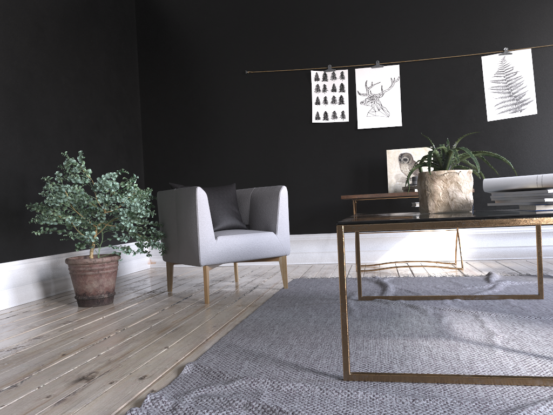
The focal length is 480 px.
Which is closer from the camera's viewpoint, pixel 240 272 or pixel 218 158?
pixel 240 272

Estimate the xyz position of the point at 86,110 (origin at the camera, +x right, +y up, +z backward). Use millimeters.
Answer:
(-1809, 1012, -4550)

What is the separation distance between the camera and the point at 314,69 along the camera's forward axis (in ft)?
17.0

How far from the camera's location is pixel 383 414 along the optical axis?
1.40m

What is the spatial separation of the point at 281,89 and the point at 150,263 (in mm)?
2497

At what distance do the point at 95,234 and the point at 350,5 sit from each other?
356cm

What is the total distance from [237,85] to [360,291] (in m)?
3.17

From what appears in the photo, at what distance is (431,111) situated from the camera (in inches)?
195

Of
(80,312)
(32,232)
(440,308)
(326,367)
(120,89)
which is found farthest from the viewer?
(120,89)

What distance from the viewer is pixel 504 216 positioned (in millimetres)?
1561

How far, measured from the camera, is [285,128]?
5.27 metres

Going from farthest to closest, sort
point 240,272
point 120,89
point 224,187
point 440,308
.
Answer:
point 120,89, point 240,272, point 224,187, point 440,308

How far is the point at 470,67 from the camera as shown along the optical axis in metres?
4.87

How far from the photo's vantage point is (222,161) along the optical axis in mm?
5433

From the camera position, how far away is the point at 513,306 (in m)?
2.71

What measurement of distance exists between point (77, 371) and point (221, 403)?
77cm

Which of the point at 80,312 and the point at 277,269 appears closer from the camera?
the point at 80,312

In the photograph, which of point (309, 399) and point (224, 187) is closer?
point (309, 399)

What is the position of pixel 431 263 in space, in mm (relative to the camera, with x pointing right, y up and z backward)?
(1541, -467, -4770)

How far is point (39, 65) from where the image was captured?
394 cm

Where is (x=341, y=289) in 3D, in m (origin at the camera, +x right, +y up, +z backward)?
(0.23, -0.25, -1.68)

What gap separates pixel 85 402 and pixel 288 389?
0.69 m

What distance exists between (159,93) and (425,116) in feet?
9.83
